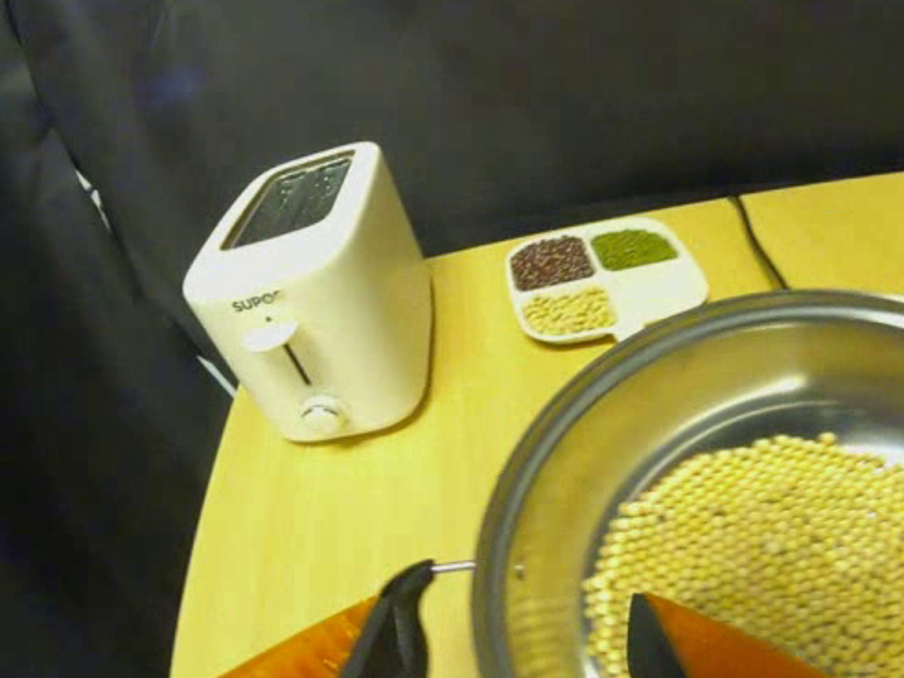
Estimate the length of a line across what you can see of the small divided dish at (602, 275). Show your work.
Real span: about 15.7 cm
Edge pixels: (513, 300), (695, 263)
Span in the image = sqrt((695 - 513)^2 + (300 - 263)^2) = 186 px
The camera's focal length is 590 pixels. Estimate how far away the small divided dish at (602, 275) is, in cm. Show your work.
Distance from the camera = focal length * real span / span in the image = 590 * 15.7 / 186 = 49.8 cm
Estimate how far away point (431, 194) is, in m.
0.57
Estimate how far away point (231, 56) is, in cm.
43.8
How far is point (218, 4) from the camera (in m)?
0.40
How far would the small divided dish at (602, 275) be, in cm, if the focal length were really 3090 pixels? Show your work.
Distance from the camera = focal length * real span / span in the image = 3090 * 15.7 / 186 = 260.8 cm
